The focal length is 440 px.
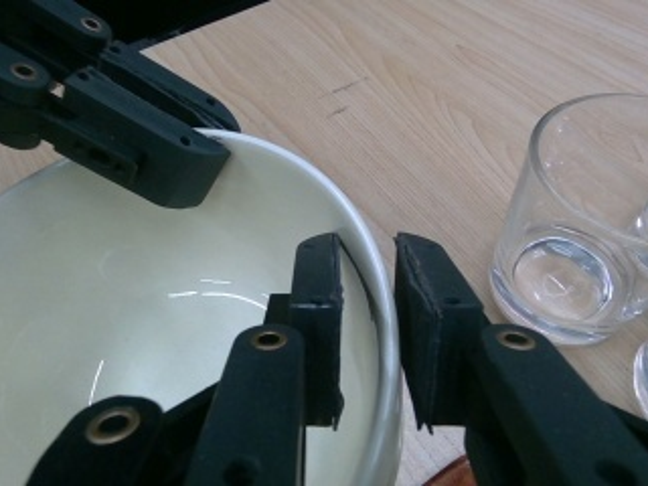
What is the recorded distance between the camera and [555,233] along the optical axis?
0.489 feet

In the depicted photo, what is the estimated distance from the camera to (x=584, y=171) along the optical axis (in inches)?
7.22

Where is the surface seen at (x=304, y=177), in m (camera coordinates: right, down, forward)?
(-0.005, -0.017, 0.113)

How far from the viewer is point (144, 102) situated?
11.5cm

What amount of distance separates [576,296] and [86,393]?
0.626 ft

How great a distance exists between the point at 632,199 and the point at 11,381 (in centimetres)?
25.0

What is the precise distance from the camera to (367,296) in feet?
0.308

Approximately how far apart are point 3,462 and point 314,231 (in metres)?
0.117

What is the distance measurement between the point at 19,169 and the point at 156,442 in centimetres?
31.0

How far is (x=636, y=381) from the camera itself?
182 millimetres

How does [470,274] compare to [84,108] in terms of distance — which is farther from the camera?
[470,274]

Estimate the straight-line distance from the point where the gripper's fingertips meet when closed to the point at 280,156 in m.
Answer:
0.035

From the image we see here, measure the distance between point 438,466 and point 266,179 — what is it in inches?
5.19

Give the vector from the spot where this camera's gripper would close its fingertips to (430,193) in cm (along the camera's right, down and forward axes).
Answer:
(5.2, -3.5, 14.1)

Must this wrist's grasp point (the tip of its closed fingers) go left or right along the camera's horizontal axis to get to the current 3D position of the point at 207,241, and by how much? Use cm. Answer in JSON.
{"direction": "left", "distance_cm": 5.0}

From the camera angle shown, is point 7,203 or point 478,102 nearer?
point 7,203

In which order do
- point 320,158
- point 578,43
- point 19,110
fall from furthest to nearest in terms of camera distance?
point 578,43 → point 320,158 → point 19,110

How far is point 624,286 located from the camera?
0.495ft

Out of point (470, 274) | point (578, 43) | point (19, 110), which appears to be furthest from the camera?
point (578, 43)

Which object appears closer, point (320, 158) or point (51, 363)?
point (51, 363)

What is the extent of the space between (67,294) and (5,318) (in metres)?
0.019

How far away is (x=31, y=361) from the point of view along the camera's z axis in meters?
0.147

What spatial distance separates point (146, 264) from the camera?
0.162 metres

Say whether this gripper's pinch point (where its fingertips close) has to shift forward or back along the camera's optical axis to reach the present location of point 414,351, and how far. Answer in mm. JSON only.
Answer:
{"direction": "back", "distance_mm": 30}

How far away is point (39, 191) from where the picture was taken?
0.443 feet

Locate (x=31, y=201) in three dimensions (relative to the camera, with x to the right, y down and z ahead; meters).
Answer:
(-0.091, -0.013, 0.136)

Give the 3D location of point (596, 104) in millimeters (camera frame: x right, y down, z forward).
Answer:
(104, -53, 166)
